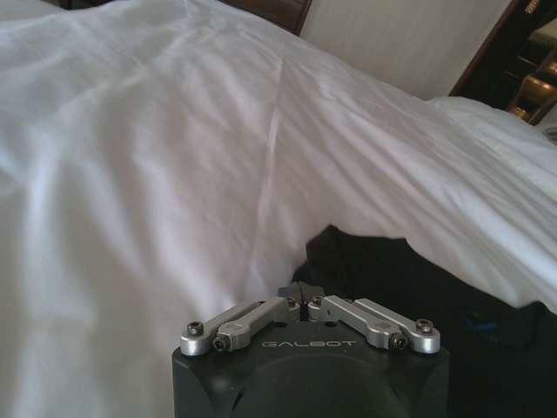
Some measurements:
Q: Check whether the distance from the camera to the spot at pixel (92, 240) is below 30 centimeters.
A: Yes
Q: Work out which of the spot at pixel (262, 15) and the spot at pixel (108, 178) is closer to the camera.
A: The spot at pixel (108, 178)
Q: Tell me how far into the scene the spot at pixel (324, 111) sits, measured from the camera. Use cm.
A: 65.2 centimeters
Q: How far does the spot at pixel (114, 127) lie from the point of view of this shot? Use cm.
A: 33.4 centimeters
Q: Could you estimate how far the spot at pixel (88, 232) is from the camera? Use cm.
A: 23.1 centimeters
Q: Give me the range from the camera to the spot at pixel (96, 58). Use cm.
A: 44.9 centimeters
